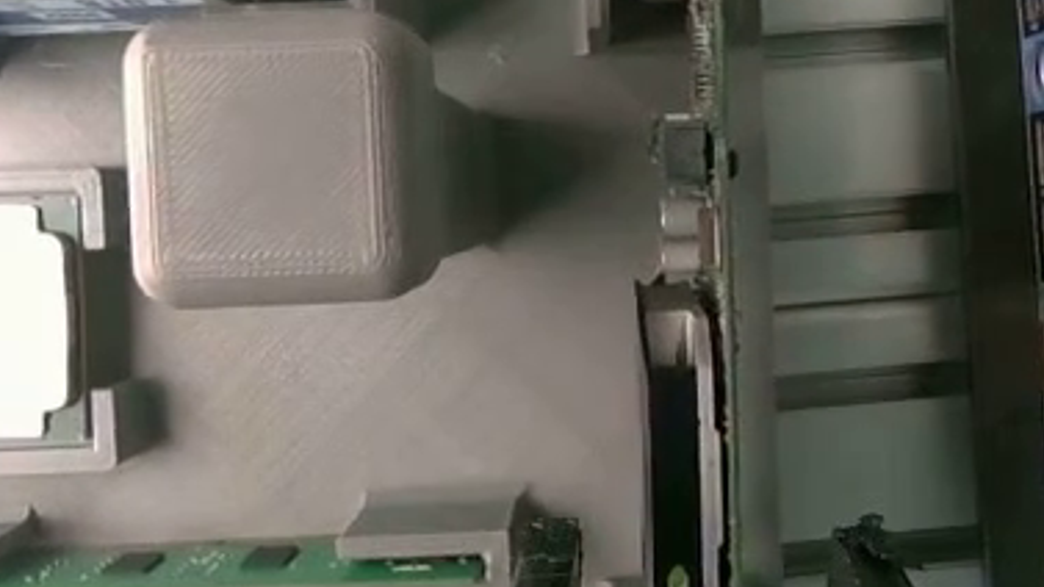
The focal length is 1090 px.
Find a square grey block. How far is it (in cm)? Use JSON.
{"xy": [289, 156], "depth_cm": 10.6}
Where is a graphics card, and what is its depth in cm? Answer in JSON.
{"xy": [704, 458], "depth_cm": 17.2}
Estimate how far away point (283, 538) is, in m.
0.246
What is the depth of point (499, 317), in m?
0.248
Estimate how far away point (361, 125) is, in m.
0.106
